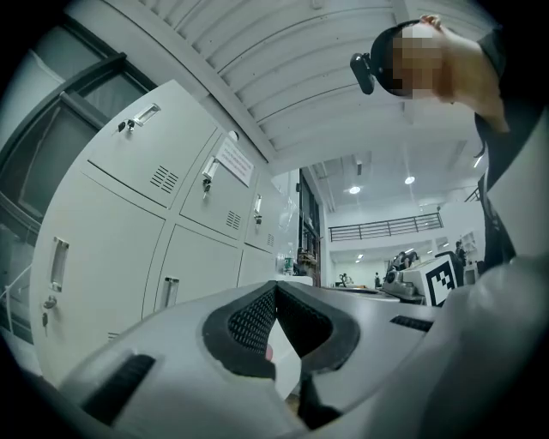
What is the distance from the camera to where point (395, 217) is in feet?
15.217

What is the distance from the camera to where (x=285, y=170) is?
1.726 metres

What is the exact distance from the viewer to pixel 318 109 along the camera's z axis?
113.5 cm

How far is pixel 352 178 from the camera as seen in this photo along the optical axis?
15.115ft

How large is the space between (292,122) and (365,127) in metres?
0.878

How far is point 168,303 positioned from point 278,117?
1.767 metres

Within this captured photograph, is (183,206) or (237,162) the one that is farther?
(237,162)

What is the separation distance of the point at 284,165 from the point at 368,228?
5.571 m

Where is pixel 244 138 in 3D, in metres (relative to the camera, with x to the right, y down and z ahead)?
(-0.355, -0.922, 1.352)

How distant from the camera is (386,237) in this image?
475.0cm

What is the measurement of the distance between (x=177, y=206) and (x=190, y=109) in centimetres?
38.5

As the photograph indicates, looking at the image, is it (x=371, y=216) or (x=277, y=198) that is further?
(x=371, y=216)

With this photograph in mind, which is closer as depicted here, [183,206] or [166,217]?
[166,217]

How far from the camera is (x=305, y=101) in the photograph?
1.081m

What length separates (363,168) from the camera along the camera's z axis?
4.073 metres

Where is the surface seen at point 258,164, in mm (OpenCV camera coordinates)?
(-200, -670, 1549)

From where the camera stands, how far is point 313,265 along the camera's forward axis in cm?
256.9

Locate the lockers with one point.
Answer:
[129, 215]
